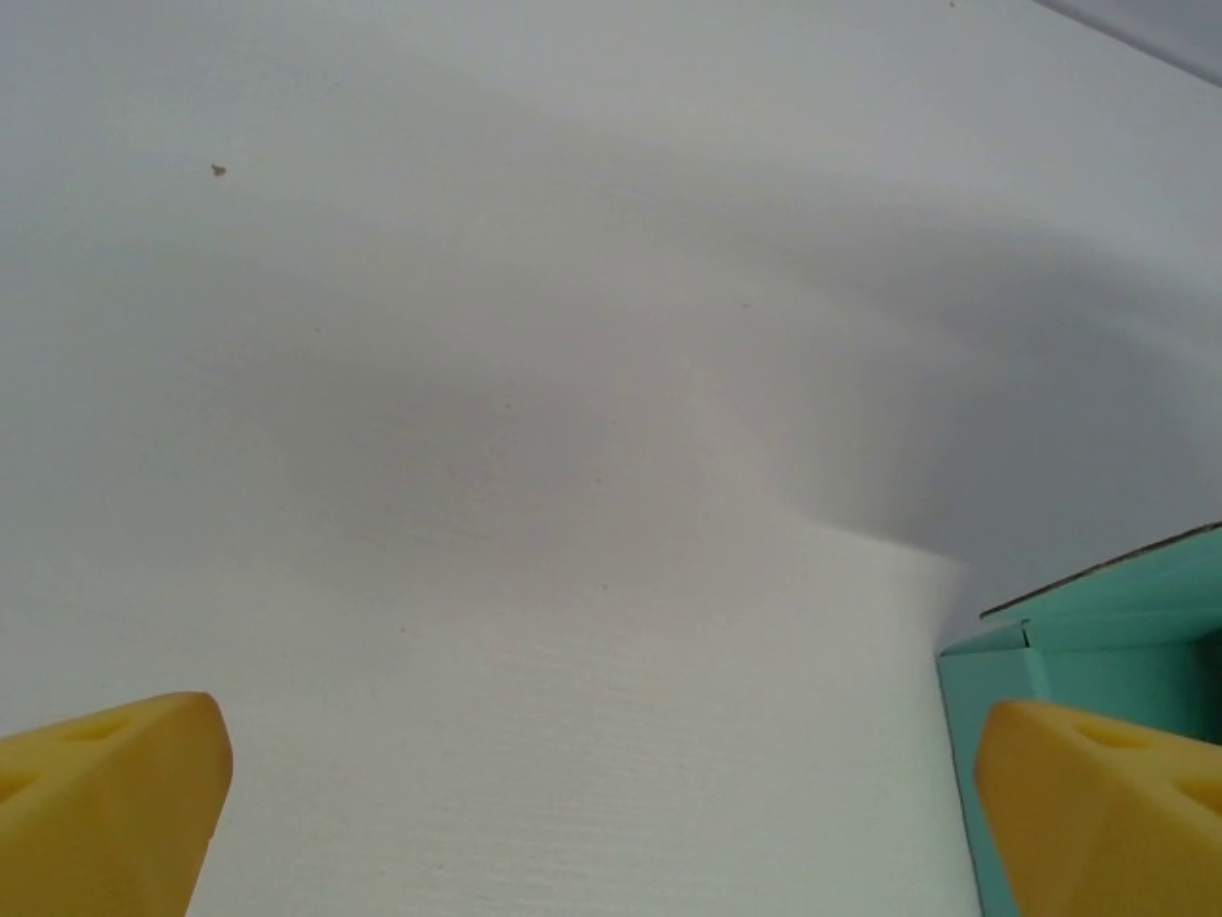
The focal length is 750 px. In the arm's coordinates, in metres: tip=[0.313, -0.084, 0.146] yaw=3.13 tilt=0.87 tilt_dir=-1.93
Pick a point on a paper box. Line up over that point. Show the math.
Paper box: at (1117, 640)
Where the gripper would land: (444, 729)
Gap right in the picture ≈ 0.245 m
Gap up in the picture ≈ 0.031 m
Picture right, in the arm's axes = (cos(yaw), sin(yaw)) = (cos(3.13), sin(3.13)) = (-1.000, 0.012)
Picture up, in the arm's axes = (-sin(yaw), cos(yaw)) = (-0.012, -1.000)
Move = gap right × picture right + gap up × picture up = 0.245 × (-1.000, 0.012) + 0.031 × (-0.012, -1.000) = (-0.245, -0.028) m
Target = tip + move = (0.313, -0.084) + (-0.245, -0.028) = (0.068, -0.112) m
Length of the move = √((-0.245)² + (-0.028)²) = 0.247 m
Lined up before the move (within 0.02 m)? 0.247 ≥ 0.02, so no
